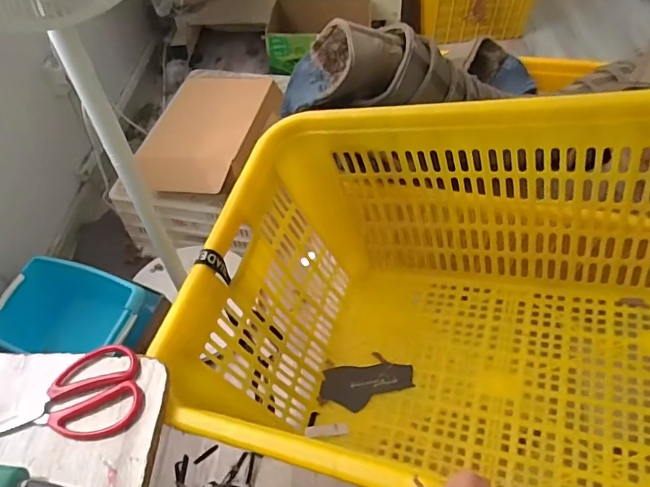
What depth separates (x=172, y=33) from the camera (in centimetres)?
200.4

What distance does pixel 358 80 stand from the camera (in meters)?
0.831

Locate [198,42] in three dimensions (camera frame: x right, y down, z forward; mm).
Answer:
(-579, -917, 2215)

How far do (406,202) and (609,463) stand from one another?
50.2cm

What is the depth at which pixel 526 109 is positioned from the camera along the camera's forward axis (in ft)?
2.158

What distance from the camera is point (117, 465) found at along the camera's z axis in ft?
1.591

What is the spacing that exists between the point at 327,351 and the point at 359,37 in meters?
0.574

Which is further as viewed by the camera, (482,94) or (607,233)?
(482,94)

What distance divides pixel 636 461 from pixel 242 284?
0.622 m

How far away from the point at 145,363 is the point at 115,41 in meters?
1.837

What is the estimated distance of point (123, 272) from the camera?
51.82 inches

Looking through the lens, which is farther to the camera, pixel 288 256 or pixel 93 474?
pixel 288 256

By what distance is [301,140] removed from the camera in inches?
32.52

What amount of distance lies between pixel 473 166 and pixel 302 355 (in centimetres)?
43.9

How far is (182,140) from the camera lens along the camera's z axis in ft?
4.507

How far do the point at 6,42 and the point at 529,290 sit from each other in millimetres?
1281

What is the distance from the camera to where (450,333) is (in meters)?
0.899

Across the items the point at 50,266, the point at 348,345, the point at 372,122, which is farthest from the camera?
the point at 50,266

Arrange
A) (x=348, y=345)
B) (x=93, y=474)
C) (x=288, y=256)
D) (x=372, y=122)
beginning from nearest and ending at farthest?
(x=93, y=474), (x=372, y=122), (x=288, y=256), (x=348, y=345)

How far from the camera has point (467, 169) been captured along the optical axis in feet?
2.511

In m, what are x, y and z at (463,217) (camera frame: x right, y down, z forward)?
(0.244, -0.046, 0.859)

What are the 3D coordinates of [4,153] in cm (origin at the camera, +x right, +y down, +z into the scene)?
(-76.7, -21.5, 115.2)

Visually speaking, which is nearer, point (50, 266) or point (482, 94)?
point (482, 94)
